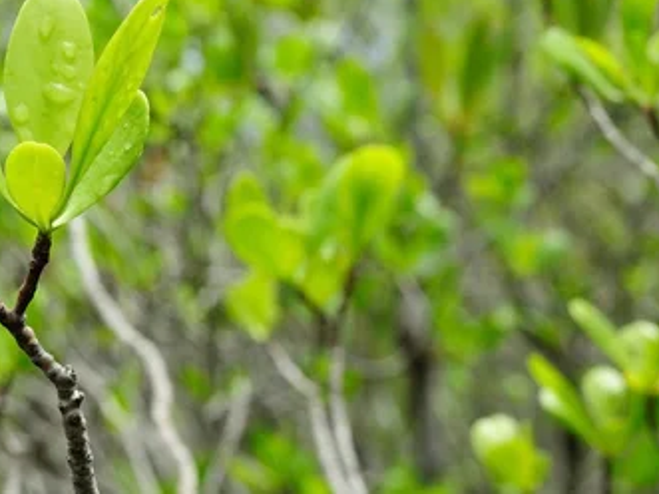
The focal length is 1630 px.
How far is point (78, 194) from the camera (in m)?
0.430
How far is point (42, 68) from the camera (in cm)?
43.2
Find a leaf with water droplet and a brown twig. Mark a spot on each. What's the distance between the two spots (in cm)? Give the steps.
Leaf with water droplet: pixel (116, 80), depth ≈ 41.9 cm
Brown twig: pixel (32, 273), depth ≈ 39.6 cm
Gap in the image plane ≈ 5.1 cm
Depth gap = 41.9 - 39.6 = 2.3 cm
Total distance = sqrt(gap in the image plane^2 + depth gap^2) = sqrt(5.1^2 + 2.3^2) = 5.6 cm
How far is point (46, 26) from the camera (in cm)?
43.7
